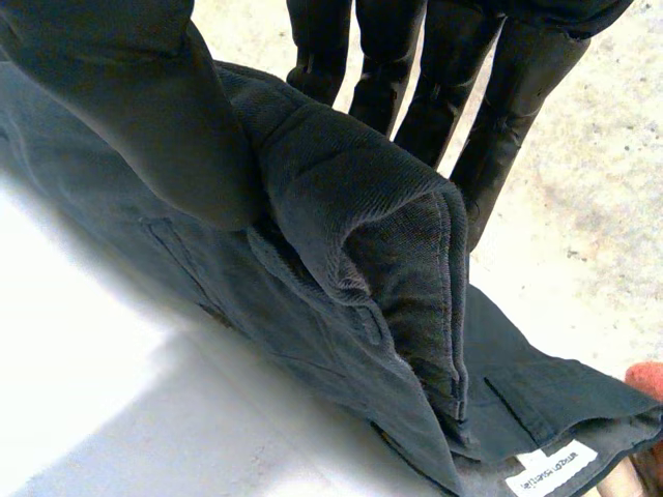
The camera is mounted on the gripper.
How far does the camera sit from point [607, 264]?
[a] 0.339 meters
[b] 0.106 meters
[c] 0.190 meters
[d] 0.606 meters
d
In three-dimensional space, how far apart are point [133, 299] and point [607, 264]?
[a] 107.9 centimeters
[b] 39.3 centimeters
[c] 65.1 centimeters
c
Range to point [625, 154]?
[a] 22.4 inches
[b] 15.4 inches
a
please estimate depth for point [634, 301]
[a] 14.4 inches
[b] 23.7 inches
b
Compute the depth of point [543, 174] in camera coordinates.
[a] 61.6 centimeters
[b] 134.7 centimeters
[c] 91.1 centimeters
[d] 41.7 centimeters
a
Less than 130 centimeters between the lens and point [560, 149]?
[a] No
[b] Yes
b
